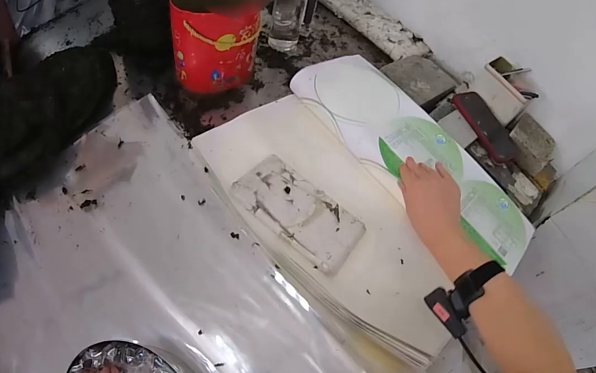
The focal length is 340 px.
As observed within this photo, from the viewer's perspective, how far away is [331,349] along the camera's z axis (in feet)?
1.40

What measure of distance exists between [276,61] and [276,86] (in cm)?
8.0

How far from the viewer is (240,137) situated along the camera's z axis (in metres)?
0.56

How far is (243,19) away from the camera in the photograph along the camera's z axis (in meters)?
0.52

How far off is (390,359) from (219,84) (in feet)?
1.77

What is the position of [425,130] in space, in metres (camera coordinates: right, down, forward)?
(0.224, -0.101, 0.574)

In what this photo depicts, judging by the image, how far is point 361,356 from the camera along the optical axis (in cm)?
42.2

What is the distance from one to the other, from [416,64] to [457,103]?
0.518 ft

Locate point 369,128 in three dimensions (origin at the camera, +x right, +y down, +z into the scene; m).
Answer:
(0.116, -0.095, 0.548)

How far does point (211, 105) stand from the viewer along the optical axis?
616mm

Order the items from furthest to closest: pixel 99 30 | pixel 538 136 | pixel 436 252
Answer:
pixel 99 30 > pixel 538 136 > pixel 436 252

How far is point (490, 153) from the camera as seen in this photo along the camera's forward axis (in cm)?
57.9

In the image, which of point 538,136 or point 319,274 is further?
point 538,136

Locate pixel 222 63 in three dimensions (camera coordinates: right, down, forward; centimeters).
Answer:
(-13.6, -21.7, 57.0)

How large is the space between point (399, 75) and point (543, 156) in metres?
0.35

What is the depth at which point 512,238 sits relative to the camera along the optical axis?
1.560ft

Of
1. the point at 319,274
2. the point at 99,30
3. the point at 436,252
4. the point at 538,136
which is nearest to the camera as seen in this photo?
the point at 436,252

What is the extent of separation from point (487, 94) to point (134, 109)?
706 millimetres

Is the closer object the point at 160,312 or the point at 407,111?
the point at 160,312

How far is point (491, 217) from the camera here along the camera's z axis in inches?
19.31

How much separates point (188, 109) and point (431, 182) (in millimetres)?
442

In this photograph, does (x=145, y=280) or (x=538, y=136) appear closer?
(x=145, y=280)

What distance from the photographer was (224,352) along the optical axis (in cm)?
40.7
